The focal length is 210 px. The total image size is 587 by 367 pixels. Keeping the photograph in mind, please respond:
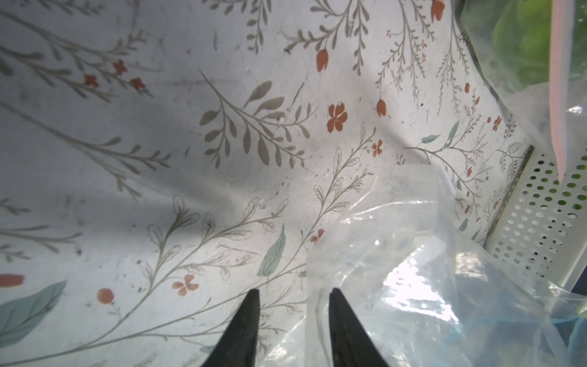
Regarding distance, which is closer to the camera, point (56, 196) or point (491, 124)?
point (56, 196)

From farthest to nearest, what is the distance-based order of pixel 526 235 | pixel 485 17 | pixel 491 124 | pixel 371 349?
pixel 526 235 > pixel 491 124 > pixel 485 17 > pixel 371 349

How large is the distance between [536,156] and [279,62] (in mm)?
412

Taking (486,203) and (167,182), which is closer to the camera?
(167,182)

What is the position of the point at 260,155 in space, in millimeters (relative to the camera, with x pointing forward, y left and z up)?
(110, 18, 14)

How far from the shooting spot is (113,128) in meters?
0.08

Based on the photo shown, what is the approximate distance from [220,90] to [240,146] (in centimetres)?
2.5

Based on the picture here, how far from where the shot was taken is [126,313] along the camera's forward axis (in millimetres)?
101

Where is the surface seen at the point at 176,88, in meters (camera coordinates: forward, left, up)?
(0.085, 0.048, 0.037)

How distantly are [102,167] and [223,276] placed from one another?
77mm

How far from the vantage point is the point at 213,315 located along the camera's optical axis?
12.5cm

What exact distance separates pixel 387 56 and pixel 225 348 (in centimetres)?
16.4

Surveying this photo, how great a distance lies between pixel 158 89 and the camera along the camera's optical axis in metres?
0.08

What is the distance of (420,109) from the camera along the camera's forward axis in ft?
0.53

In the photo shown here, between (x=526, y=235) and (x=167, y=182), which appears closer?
(x=167, y=182)

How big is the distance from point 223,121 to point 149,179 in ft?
0.13

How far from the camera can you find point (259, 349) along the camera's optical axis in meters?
0.15

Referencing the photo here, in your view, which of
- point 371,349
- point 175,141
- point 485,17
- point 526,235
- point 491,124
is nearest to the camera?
point 371,349

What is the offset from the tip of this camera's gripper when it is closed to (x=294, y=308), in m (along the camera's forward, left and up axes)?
(0.064, -0.001, -0.040)

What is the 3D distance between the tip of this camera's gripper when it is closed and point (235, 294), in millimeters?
51

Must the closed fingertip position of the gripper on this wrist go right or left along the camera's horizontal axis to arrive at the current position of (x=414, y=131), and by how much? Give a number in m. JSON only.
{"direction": "right", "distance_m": 0.098}

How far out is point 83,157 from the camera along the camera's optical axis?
77 millimetres

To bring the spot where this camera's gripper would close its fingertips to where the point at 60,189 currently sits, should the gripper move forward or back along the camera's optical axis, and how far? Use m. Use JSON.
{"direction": "back", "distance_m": 0.019}

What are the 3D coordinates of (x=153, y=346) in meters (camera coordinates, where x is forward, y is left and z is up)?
(0.112, 0.077, -0.083)

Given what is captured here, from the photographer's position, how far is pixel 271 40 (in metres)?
0.10

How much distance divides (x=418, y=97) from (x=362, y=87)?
0.06 m

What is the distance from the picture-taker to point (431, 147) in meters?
0.18
